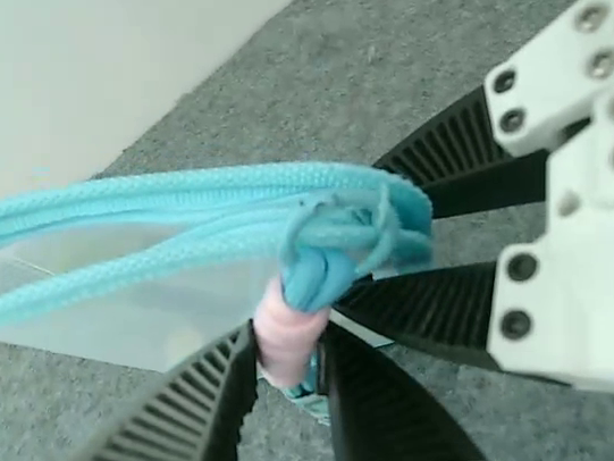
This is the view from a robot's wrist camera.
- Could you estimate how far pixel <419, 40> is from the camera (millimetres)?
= 415
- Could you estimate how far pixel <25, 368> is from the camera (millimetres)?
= 379
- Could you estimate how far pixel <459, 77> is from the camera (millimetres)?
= 379
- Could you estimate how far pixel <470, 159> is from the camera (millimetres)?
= 119
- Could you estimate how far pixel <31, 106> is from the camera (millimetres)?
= 414
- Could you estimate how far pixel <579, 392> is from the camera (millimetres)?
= 244
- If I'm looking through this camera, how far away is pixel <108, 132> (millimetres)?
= 466
